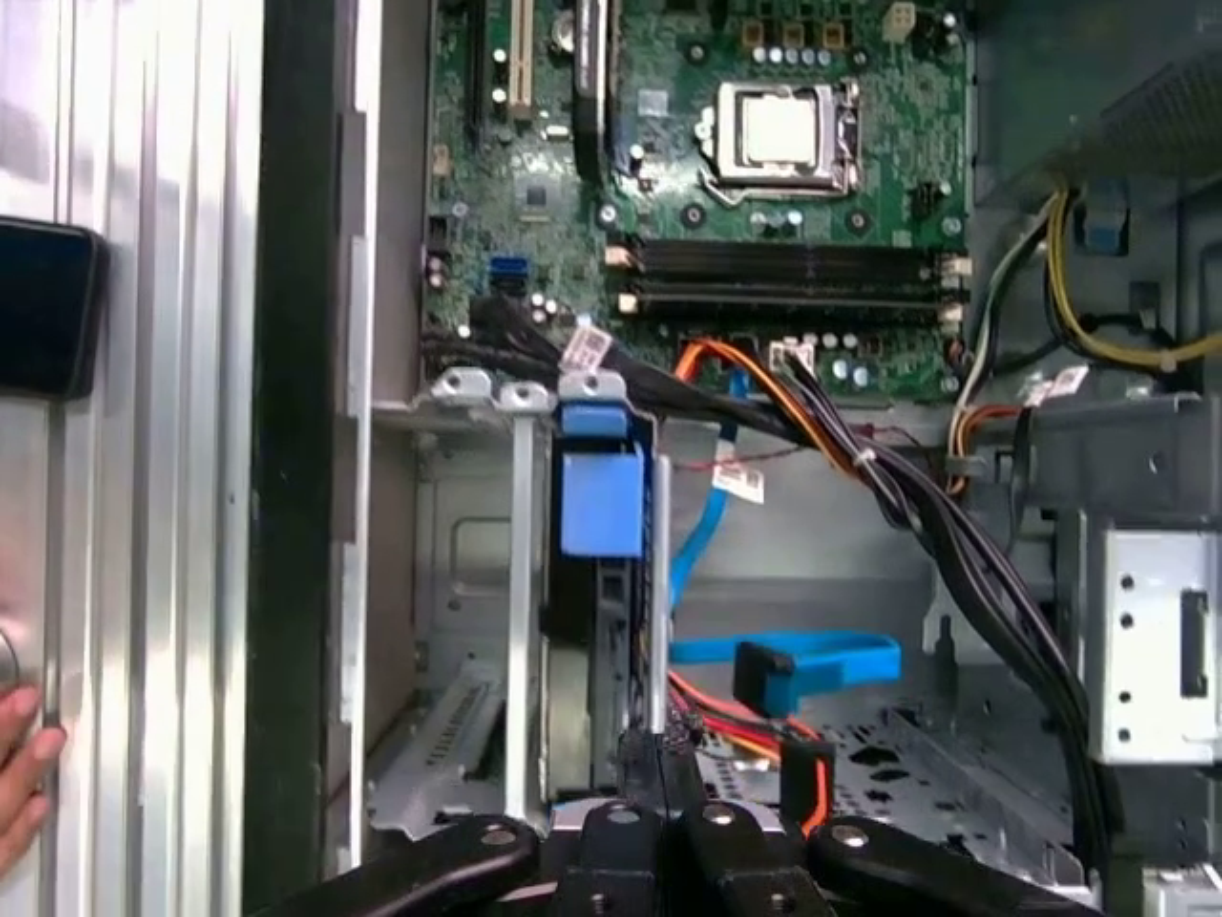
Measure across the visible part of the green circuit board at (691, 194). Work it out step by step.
Physical span ~ 24.3 cm
Opposite edges: (431, 188), (967, 202)
Apparent span = sqrt((967 - 431)**2 + (202 - 188)**2) = 536 px
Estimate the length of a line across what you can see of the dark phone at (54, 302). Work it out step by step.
Physical span ~ 7.9 cm
Opposite edges: (54, 224), (54, 398)
Apparent span = 398 - 224 = 174 px
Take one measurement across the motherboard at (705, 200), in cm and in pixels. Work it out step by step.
Physical span ~ 24.3 cm
Opposite edges: (430, 200), (967, 200)
Apparent span = 967 - 430 = 537 px
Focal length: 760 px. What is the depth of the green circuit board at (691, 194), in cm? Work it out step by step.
Depth = focal length * physical span / apparent span = 760 * 24.3 / 536 = 34.5 cm
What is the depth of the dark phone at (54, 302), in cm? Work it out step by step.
Depth = focal length * physical span / apparent span = 760 * 7.9 / 174 = 34.5 cm
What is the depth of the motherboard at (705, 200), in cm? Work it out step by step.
Depth = focal length * physical span / apparent span = 760 * 24.3 / 537 = 34.4 cm
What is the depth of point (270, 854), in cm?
18.0
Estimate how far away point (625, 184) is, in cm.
33.9
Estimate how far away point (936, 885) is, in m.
0.099
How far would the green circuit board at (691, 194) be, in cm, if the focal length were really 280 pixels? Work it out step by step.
Depth = focal length * physical span / apparent span = 280 * 24.3 / 536 = 12.7 cm
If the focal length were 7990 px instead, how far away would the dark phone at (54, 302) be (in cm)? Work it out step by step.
Depth = focal length * physical span / apparent span = 7990 * 7.9 / 174 = 362.8 cm
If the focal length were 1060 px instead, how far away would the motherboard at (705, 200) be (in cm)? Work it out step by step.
Depth = focal length * physical span / apparent span = 1060 * 24.3 / 537 = 48.0 cm
